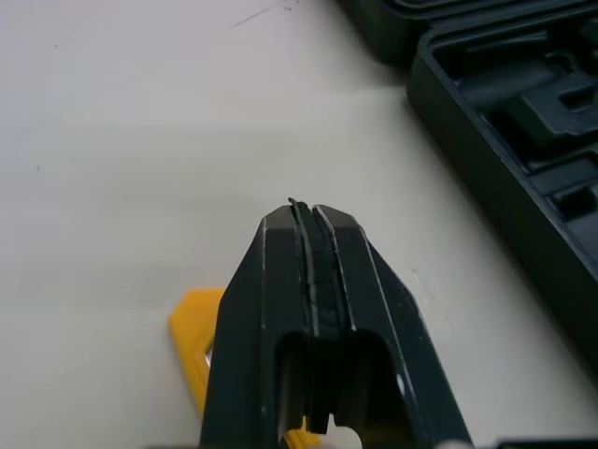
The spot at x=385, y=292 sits 2.5 inches from the camera.
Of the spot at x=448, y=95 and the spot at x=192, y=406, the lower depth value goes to the spot at x=192, y=406.
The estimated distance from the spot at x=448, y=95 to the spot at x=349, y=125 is 1.6 inches.
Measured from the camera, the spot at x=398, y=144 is 6.0 inches away.
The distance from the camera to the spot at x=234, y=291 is 2.5 inches.
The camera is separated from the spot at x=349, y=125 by 6.3 inches.
